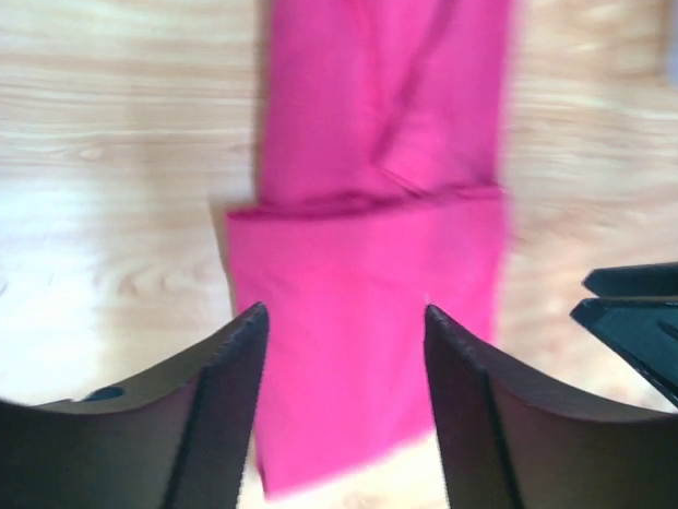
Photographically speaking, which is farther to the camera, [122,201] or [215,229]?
[215,229]

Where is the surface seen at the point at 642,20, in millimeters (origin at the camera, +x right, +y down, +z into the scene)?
(256, -197, 351)

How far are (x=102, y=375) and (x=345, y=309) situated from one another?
0.467ft

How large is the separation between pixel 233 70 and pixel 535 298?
1.008ft

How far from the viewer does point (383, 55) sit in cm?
24.2

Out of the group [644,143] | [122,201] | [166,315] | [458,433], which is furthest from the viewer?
[644,143]

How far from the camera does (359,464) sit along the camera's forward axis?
11.83 inches

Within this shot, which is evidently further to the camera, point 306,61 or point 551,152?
point 551,152

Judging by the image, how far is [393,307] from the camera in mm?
289

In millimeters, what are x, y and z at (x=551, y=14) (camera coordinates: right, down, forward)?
(157, -177, 309)

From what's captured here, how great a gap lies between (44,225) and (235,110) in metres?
0.110

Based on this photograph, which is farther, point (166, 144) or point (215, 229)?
point (215, 229)

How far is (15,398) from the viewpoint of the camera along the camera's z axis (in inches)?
8.54

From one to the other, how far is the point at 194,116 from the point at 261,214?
0.201 feet

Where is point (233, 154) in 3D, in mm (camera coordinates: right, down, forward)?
(-58, -55, 236)

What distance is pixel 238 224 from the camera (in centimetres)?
23.0

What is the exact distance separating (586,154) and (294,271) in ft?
0.917

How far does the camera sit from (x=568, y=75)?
330mm

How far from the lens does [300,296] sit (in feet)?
0.850

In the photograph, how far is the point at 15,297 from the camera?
207mm

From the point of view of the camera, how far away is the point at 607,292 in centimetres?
24.2

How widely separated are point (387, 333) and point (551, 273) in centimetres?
18.2

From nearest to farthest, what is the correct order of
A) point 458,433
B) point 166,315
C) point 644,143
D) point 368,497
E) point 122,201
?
point 458,433, point 122,201, point 166,315, point 368,497, point 644,143
